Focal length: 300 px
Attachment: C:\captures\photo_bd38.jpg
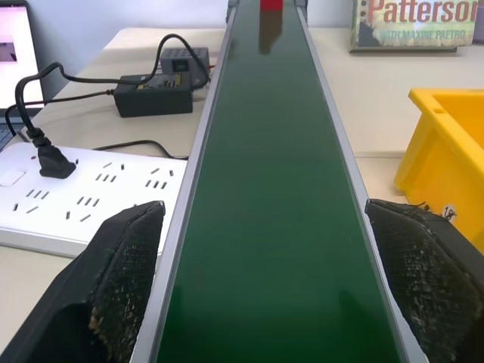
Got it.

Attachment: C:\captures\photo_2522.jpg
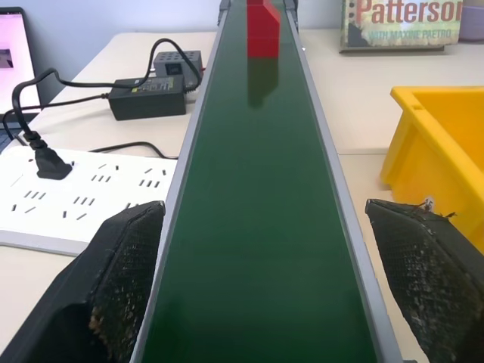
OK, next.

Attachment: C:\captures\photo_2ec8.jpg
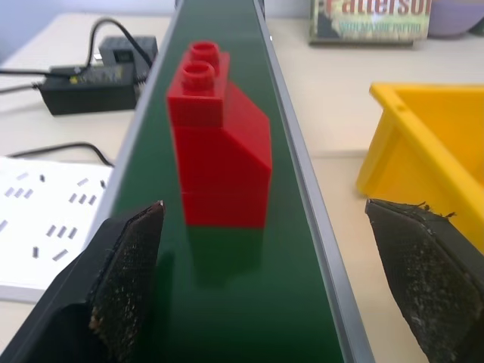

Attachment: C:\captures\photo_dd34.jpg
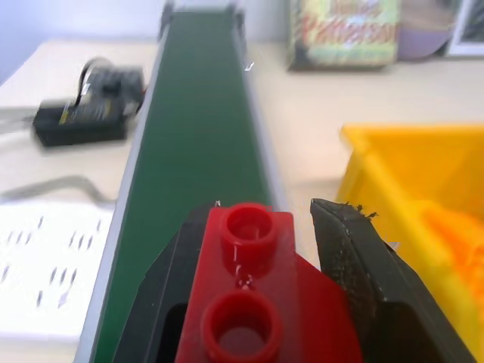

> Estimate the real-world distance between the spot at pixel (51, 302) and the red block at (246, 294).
approx. 17 cm
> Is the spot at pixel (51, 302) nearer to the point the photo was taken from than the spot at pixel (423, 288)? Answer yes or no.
no
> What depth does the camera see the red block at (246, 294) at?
approx. 6 cm
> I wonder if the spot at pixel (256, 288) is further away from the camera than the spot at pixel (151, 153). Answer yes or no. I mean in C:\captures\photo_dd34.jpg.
no
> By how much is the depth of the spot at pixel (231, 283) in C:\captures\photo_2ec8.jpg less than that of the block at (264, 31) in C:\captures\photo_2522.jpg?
18 cm
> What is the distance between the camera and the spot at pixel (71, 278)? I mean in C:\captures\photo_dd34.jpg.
approx. 18 cm
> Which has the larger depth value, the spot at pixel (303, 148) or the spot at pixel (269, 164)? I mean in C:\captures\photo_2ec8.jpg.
the spot at pixel (303, 148)
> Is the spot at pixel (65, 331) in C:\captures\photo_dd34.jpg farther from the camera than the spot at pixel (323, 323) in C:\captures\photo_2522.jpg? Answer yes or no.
yes
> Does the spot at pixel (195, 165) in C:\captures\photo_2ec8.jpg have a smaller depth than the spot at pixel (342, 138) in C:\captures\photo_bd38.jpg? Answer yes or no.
yes
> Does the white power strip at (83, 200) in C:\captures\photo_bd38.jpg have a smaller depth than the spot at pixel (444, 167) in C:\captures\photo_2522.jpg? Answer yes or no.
no
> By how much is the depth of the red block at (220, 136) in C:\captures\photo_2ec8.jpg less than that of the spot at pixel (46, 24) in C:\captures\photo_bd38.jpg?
53 cm
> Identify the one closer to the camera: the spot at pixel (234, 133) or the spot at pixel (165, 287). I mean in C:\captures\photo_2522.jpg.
the spot at pixel (165, 287)
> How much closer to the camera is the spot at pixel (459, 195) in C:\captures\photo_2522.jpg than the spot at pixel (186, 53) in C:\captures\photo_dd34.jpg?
18 cm
